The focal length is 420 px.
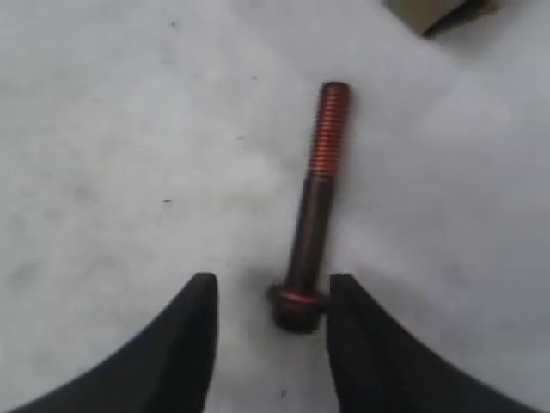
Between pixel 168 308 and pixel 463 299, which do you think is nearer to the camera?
pixel 168 308

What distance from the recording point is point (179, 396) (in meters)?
0.074

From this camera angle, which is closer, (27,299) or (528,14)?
(528,14)

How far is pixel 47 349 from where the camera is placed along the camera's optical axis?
0.476ft

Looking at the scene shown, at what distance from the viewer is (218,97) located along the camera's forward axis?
13.3cm

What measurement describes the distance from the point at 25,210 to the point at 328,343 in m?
0.107

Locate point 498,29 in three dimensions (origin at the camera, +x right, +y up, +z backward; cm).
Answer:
(6.5, 4.6, -12.5)

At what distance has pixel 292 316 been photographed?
128 millimetres

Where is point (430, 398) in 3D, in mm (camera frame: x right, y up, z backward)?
(23, -31, -63)

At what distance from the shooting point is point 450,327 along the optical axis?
134 millimetres

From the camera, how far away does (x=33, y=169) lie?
0.459 feet

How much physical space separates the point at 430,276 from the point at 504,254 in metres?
0.023

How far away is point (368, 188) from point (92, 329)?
10.3cm

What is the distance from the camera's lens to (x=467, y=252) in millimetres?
131

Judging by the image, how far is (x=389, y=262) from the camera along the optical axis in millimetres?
134

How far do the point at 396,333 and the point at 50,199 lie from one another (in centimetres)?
11.6

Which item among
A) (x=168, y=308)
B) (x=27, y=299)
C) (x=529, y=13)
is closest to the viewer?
(x=168, y=308)
